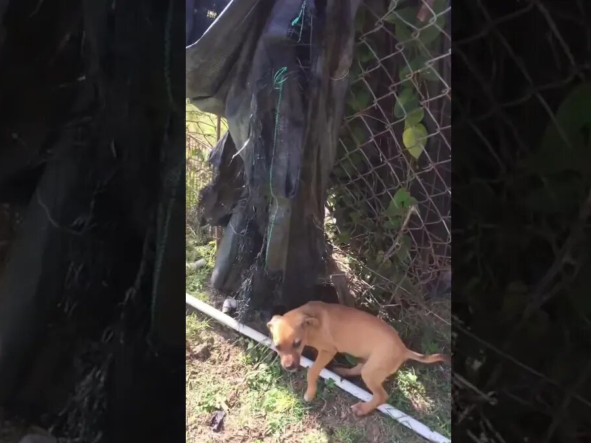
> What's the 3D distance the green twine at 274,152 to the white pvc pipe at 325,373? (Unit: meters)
They're about 0.64 m apart.
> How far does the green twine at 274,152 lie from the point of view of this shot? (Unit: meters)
The green twine at 274,152 sits about 1.78 m away.
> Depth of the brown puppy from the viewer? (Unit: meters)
Approximately 1.79 m.
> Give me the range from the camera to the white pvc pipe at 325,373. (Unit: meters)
Maybe 1.83 m.
